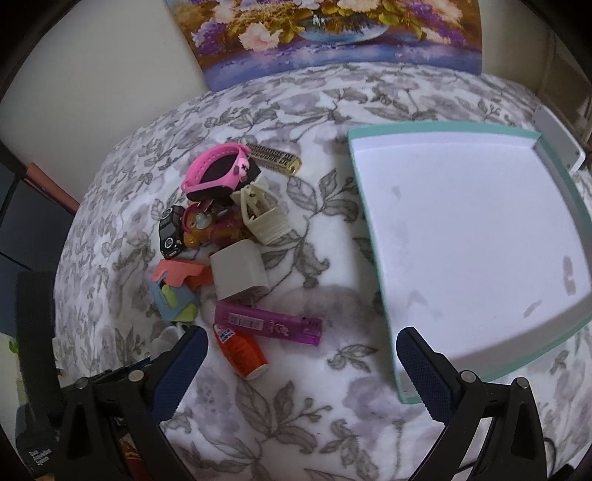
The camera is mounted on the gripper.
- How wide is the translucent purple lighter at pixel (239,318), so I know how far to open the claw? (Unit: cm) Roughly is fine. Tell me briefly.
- The translucent purple lighter at pixel (239,318) is roughly 2 centimeters across.
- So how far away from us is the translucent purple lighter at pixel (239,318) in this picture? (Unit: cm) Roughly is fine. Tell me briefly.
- The range from the camera to the translucent purple lighter at pixel (239,318) is 16 centimeters.
